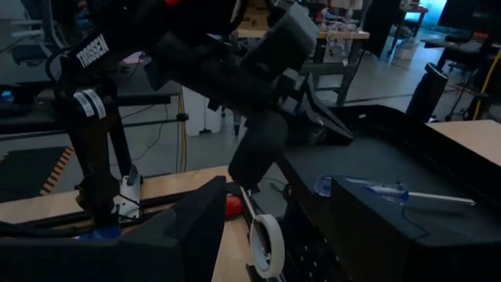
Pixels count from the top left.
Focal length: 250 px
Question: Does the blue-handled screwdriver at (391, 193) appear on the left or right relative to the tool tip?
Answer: right

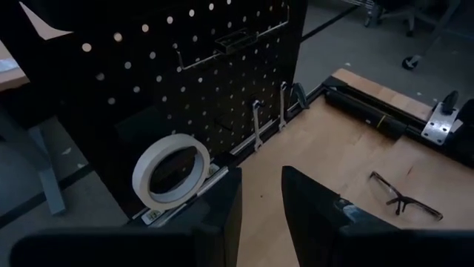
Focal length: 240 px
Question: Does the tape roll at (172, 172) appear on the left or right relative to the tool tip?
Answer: left

